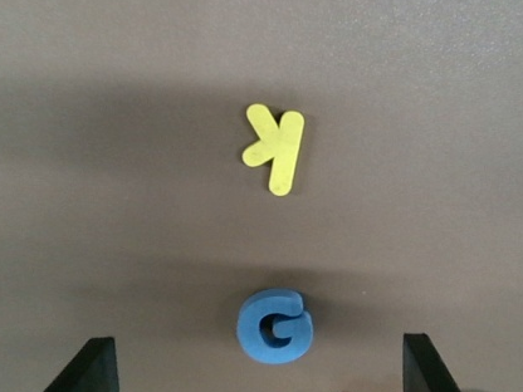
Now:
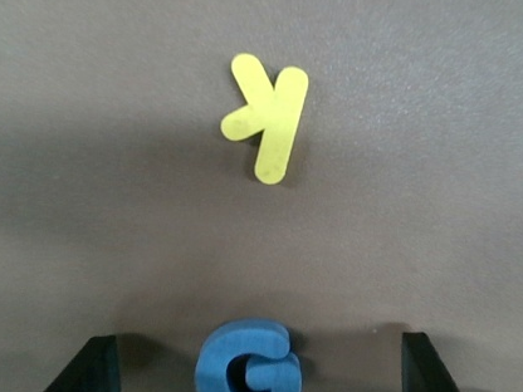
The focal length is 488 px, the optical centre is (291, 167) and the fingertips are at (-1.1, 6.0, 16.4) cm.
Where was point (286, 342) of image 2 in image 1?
[301, 304]
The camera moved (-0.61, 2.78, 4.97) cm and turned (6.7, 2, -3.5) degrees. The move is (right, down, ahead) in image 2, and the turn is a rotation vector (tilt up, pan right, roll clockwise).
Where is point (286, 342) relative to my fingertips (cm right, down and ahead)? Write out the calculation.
Same point in image 1: (301, 304)
Lens distortion: small
Corrected for the turn = (301, 304) rotated by (-6.7, -2, 3.5) degrees = (273, 368)
Disparity in y = 368 - 342 = 26 px
Pixels from centre = 368 - 167 = 201 px
Depth = (focal length * move down - pixels from centre * move ahead) / disparity = (488 * 2.78 - 201 * 4.97) / 26 = (1356.64 - 998.97) / 26 = 357.67 / 26 = 13.8 cm
Right of the camera = (x - centre x) * depth / focal length = (286 - 291) * 13.8 / 488 = -0.1 cm
Down from the camera = (y - centre y) * depth / focal length = (342 - 167) * 13.8 / 488 = 4.9 cm
Offset = (right, down, depth) - fingertips = (-0.1, 4.9, 13.8) - (-1.1, 6.0, 16.4) = (1.0, -1.1, -2.6) cm
Between the fingers? maybe
